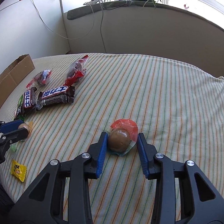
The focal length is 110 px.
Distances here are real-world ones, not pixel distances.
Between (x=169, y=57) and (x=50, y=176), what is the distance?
666mm

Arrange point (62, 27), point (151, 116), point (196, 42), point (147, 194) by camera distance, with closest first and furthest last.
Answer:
point (147, 194), point (151, 116), point (196, 42), point (62, 27)

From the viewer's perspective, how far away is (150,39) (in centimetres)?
44.2

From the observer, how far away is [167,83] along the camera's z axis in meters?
0.17

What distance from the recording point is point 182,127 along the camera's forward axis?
121 millimetres

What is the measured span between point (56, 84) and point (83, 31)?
54.6cm

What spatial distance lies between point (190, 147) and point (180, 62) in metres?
0.22

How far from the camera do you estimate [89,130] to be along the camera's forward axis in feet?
0.46

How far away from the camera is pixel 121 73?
0.20m

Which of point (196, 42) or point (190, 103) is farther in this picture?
point (196, 42)

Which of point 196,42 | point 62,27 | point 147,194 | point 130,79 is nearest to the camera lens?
point 147,194

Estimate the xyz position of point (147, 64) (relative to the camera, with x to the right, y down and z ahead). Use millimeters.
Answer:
(79, -109, 214)

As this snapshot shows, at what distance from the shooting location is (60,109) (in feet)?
0.55

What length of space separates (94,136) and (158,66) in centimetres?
19.7

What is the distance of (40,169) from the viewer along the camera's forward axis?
0.11 metres

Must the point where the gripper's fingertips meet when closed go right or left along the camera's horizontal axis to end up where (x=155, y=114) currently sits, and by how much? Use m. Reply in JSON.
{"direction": "right", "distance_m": 0.049}

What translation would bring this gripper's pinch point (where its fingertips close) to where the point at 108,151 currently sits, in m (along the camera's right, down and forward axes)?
(-0.016, 0.013, -0.012)

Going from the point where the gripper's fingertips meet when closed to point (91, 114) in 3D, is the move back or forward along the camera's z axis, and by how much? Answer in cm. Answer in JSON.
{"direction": "forward", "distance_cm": 2.5}

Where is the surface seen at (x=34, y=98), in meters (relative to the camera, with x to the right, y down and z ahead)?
(-0.167, -0.027, 0.181)

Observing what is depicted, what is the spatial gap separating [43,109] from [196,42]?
70.5 centimetres

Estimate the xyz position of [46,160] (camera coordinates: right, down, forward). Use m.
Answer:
(-0.092, 0.067, 0.116)

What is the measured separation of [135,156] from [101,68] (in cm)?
19.2

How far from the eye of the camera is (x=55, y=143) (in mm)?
131

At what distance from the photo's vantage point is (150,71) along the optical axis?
0.20 metres

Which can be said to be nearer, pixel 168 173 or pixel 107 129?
pixel 168 173

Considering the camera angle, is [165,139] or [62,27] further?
[62,27]

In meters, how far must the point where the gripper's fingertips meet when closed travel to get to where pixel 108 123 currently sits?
0.03
